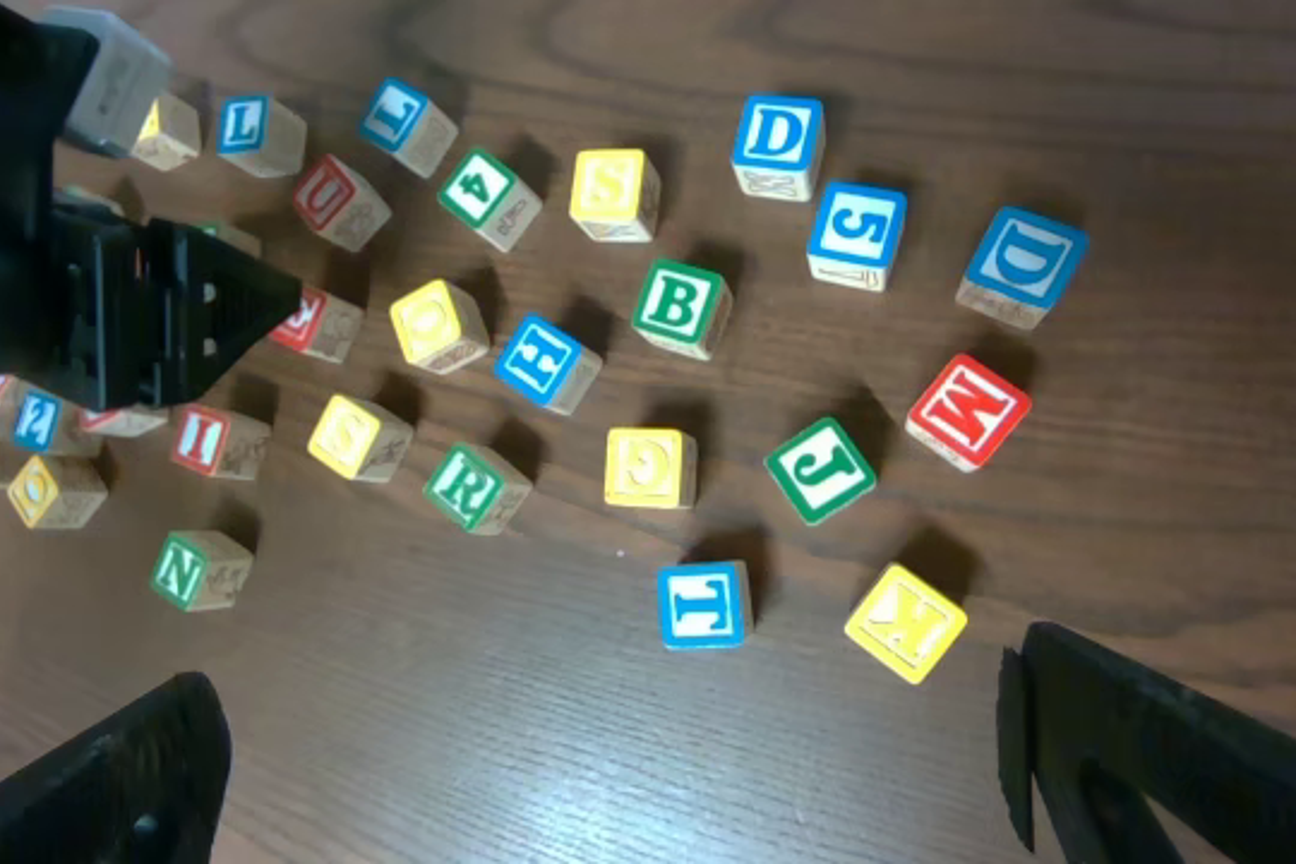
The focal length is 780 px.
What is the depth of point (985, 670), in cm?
28.3
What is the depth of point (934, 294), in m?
0.305
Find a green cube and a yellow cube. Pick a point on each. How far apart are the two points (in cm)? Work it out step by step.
Green cube: at (687, 298), depth ≈ 30.7 cm
Yellow cube: at (906, 622), depth ≈ 26.7 cm
Gap across the image ≈ 13.7 cm
Depth gap = 30.7 − 26.7 = 4.0 cm
Straight-line distance = √(gap across the image² + depth gap²) = √(13.7² + 4.0²) = 14.3 cm
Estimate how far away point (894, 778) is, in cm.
28.8
